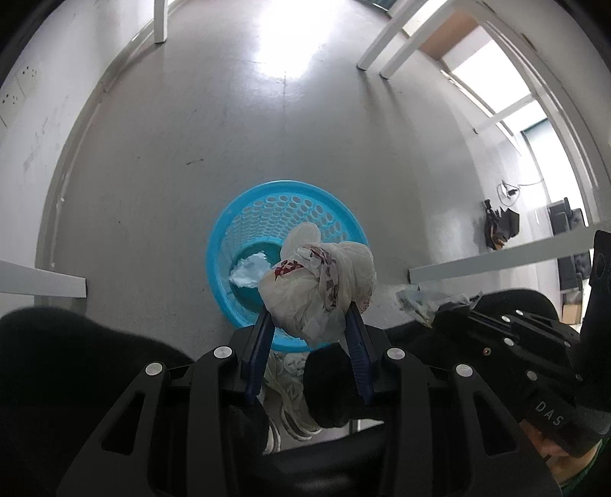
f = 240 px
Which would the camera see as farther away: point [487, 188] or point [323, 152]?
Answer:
Point [487, 188]
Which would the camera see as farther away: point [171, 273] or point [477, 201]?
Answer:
Point [477, 201]
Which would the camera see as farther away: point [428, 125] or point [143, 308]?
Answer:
Point [428, 125]
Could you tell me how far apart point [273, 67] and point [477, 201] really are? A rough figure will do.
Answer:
Approximately 1.21 m
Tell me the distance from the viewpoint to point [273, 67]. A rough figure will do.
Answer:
Approximately 0.70 m
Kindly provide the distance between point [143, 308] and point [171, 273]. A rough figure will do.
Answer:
Approximately 0.11 m
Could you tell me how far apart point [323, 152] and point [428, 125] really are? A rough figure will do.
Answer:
Approximately 0.74 m
